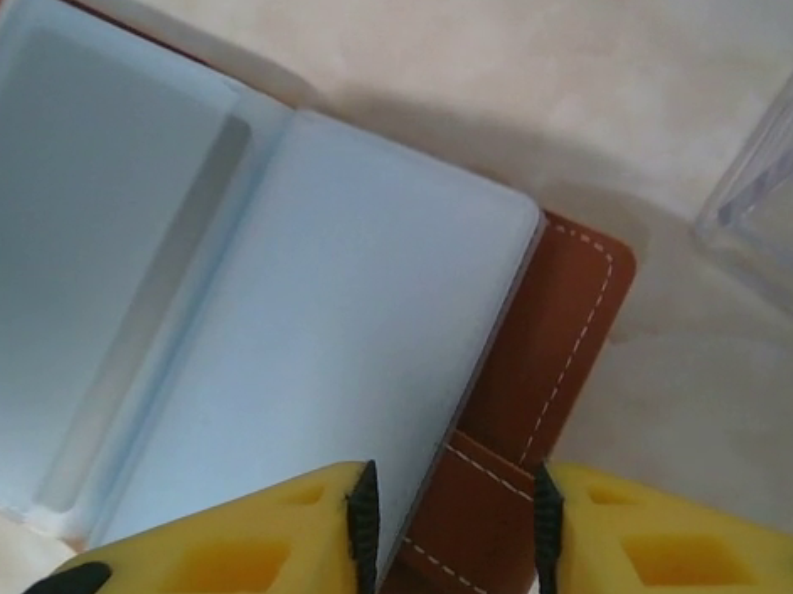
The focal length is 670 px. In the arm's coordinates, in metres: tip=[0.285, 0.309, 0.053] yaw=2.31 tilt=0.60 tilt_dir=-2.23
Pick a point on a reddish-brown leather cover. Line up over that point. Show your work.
Reddish-brown leather cover: pixel (563, 339)
Going straight down, the gripper lands at: (467, 472)
Offset right in the picture ≈ 0.016 m
Offset up in the picture ≈ 0.022 m
Picture right, in the arm's axes = (cos(yaw), sin(yaw)) = (cos(2.31), sin(2.31)) = (-0.674, 0.739)
Picture up, in the arm's axes = (-sin(yaw), cos(yaw)) = (-0.739, -0.674)
Move = offset right · picture right + offset up · picture up = 0.016 · (-0.674, 0.739) + 0.022 · (-0.739, -0.674) = (-0.027, -0.003) m
Goal = tip + move = (0.285, 0.309) + (-0.027, -0.003) = (0.258, 0.306) m
Length of the move = √((-0.027)² + (-0.003)²) = 0.027 m
Lined up already (within 0.02 m)? 0.027 ≥ 0.02, so no
